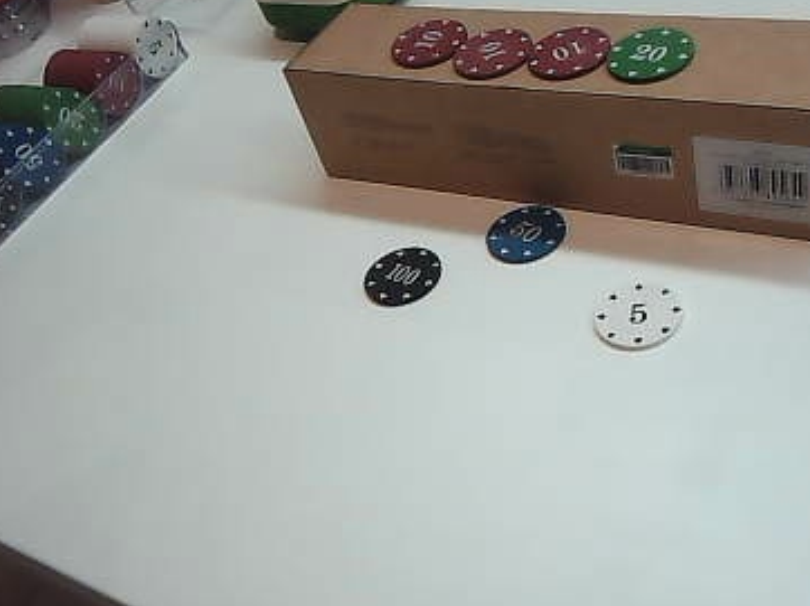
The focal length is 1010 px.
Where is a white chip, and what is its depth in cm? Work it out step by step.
Position in the image: (643, 314)
Opposite edges: (594, 316), (683, 316)
Apparent size = 683 - 594 = 89 px
True size: about 3.9 cm
Distance = focal length * true size / apparent size = 1010 * 3.9 / 89 = 44.3 cm
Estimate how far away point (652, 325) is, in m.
0.431
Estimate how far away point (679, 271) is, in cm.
44.9
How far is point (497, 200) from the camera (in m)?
0.515
